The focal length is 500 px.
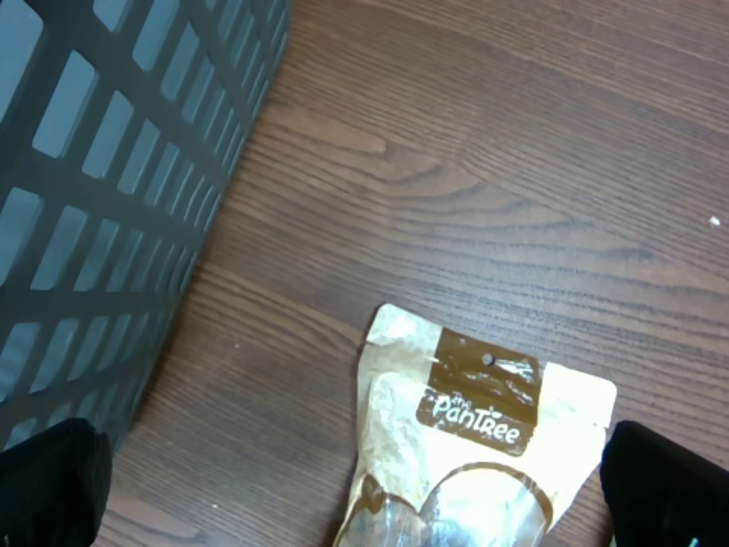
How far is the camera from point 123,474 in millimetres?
318

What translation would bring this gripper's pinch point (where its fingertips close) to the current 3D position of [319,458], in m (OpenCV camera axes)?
(-0.024, 0.086, 0.223)

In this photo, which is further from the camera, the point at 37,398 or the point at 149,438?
the point at 149,438

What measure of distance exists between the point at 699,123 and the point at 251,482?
0.38 meters

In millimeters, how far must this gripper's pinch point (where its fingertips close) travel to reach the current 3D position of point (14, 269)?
109

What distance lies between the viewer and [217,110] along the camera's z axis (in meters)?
0.24

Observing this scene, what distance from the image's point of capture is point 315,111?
13.20 inches

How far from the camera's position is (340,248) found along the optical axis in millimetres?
328

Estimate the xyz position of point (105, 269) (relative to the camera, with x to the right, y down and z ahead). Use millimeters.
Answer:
(-104, -2, 192)

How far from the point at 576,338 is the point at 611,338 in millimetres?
22

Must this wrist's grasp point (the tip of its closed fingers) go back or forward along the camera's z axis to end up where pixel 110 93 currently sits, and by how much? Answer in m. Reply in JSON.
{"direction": "forward", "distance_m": 0.052}

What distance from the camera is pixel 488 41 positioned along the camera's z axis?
0.34m

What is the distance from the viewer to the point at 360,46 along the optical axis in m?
0.34

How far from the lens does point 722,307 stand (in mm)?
326

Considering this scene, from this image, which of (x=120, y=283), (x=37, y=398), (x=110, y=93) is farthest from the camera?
(x=120, y=283)

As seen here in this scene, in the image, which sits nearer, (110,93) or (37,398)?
(110,93)

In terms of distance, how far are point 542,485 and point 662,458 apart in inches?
10.01

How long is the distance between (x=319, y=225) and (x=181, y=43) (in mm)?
164

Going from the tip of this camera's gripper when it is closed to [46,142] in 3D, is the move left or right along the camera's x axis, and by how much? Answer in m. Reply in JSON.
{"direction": "left", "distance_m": 0.080}

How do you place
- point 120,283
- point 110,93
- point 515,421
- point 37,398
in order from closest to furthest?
point 110,93 < point 37,398 < point 120,283 < point 515,421

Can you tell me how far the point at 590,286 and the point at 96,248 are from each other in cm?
28.8

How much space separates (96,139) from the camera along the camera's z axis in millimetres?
151

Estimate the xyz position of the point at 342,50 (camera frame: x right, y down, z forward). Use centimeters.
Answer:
(-1.6, -15.3, 33.9)

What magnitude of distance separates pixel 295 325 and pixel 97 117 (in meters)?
0.20

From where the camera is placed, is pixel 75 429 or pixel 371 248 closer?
pixel 75 429

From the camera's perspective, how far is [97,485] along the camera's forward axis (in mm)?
88

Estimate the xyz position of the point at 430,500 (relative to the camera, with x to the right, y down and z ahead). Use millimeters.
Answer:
(39, 136, 296)
